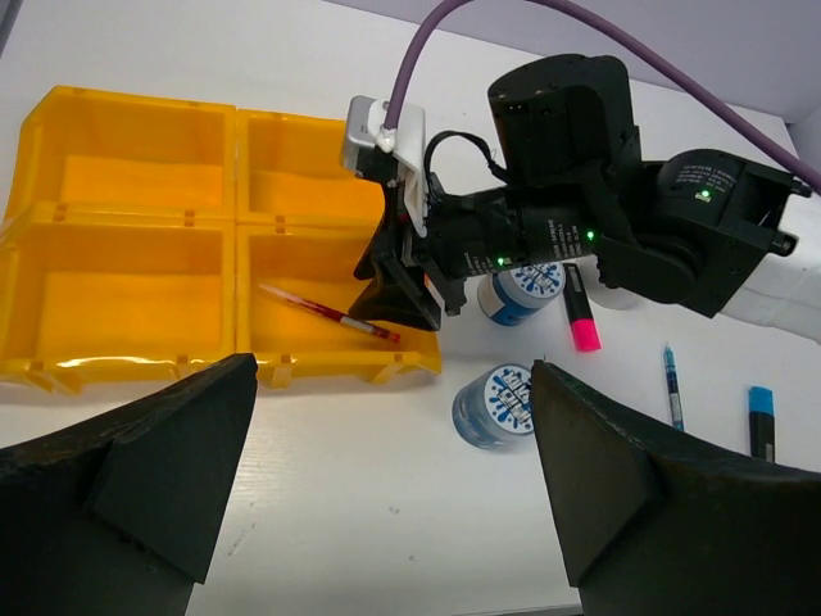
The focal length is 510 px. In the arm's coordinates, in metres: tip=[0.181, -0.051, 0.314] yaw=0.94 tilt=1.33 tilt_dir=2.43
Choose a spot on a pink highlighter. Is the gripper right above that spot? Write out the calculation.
Pink highlighter: at (583, 326)
Spot straight below the gripper: (289, 479)
Error right in the picture ≈ 0.292 m
Error up in the picture ≈ 0.169 m
Picture right, in the arm's axes = (cos(yaw), sin(yaw)) = (cos(0.94), sin(0.94)) = (0.590, 0.808)
Picture up, in the arm's axes = (-sin(yaw), cos(yaw)) = (-0.808, 0.590)
Move = error right × picture right + error up × picture up = 0.292 × (0.590, 0.808) + 0.169 × (-0.808, 0.590) = (0.036, 0.336) m
Goal = tip + move = (0.181, -0.051) + (0.036, 0.336) = (0.217, 0.285) m
Length of the move = √(0.036² + 0.336²) = 0.338 m
Lined up (within 0.02 m)? 0.338 ≥ 0.02, so no
